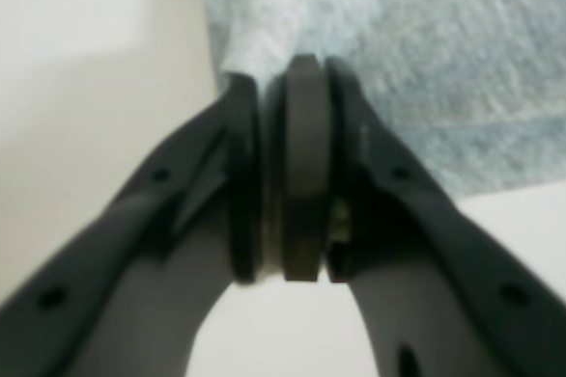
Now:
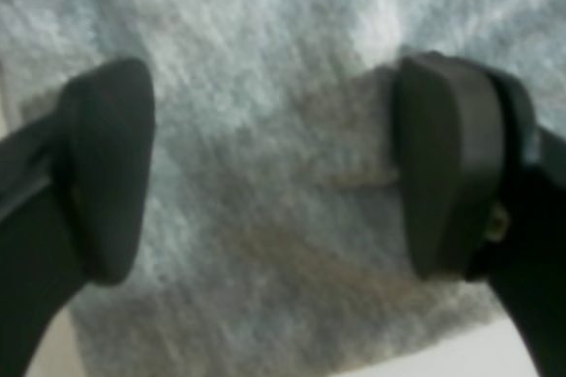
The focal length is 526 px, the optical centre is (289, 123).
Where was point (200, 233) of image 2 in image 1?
[210, 23]
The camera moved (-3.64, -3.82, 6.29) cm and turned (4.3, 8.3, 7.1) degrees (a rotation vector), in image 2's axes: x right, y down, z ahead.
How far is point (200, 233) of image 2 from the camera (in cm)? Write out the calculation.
Same point in image 1: (210, 23)
Lens distortion: small
Without the rotation = (210, 23) rotated by (-4.3, -8.3, -7.1) degrees = (121, 76)
Shift in y = 76 - 233 = -157 px
Pixels from centre = 76 - 123 = -47 px
Depth = (focal length * move down - pixels from centre * move ahead) / shift = (526 * (-3.82) - (-47) * 6.29) / (-157) = (-2009.32 - (-295.63)) / (-157) = -1713.69 / (-157) = 10.9 cm
